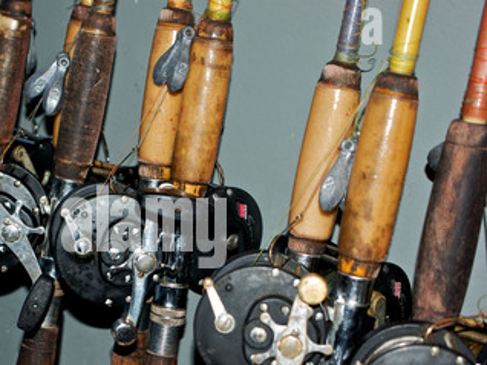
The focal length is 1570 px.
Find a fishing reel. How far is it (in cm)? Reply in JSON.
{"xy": [274, 302], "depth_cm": 112.8}
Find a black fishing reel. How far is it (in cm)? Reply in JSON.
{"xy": [146, 243], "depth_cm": 119.2}
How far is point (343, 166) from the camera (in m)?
1.126
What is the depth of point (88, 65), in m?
1.232
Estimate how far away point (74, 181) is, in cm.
126.2
